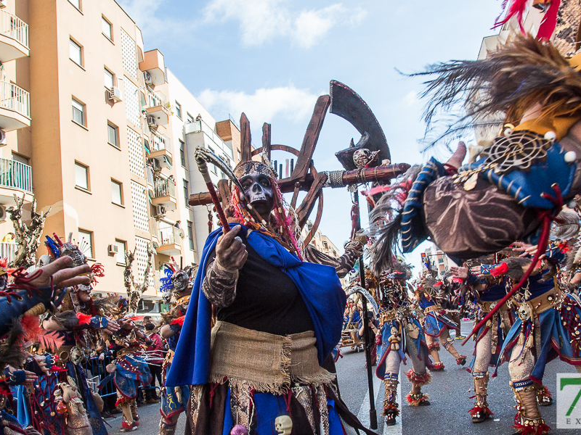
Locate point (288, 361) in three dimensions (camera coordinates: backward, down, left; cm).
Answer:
(-313, 85, 1)

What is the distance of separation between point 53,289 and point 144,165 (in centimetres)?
2411

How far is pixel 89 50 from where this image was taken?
21.5 meters

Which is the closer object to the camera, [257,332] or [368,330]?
[257,332]

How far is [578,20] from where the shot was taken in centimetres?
184

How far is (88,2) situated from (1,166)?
32.9 feet

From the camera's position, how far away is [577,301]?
5.92 metres

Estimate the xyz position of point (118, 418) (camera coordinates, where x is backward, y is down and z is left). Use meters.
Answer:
(-10.73, 4.09, 3.49)

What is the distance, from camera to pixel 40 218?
27.4ft

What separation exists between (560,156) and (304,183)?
13.9ft

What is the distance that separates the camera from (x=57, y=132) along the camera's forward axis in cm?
1813

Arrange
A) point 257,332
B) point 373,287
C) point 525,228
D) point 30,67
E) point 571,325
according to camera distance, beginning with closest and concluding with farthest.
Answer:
point 525,228
point 257,332
point 571,325
point 373,287
point 30,67

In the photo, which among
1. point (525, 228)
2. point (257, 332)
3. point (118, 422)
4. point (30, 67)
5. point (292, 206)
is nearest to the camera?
point (525, 228)

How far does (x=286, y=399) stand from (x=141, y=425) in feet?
23.4

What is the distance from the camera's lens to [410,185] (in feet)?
5.22

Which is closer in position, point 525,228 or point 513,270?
point 525,228

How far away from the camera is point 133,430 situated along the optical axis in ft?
28.9

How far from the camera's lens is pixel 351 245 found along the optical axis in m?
4.32

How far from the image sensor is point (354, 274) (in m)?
7.51

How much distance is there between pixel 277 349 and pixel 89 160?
18565 mm

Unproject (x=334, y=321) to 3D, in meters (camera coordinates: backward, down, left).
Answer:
(-3.39, 0.67, -0.28)

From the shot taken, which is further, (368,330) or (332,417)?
(368,330)

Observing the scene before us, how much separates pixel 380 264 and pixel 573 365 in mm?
4992
